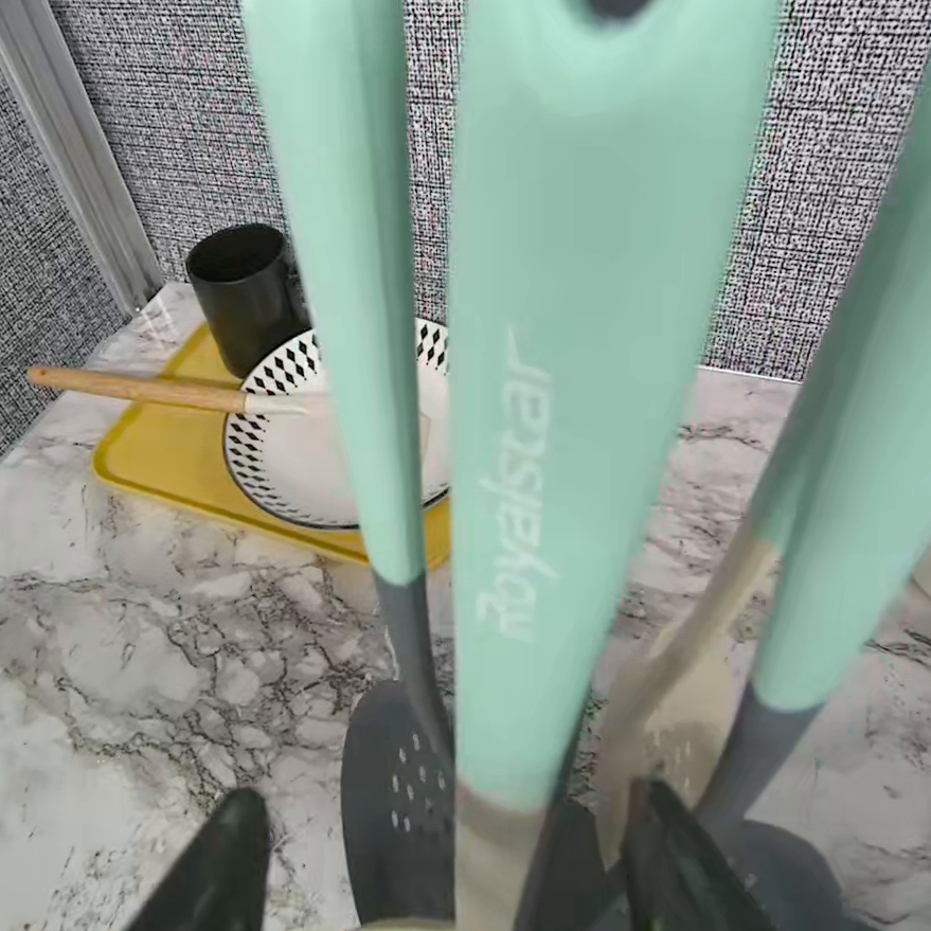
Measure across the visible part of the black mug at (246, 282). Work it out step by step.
True size ≈ 10.7 cm
Endpoints: (225, 228), (273, 349)
Size in the image = √((273 - 225)² + (349 - 228)²) = 130 px
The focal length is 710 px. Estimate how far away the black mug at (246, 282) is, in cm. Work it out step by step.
Distance from the camera = focal length · true size / size in the image = 710 · 10.7 / 130 = 58.4 cm
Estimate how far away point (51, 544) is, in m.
0.541
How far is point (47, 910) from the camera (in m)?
0.378
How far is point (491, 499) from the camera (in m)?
0.072
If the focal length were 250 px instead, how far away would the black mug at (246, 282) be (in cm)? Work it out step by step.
Distance from the camera = focal length · true size / size in the image = 250 · 10.7 / 130 = 20.6 cm
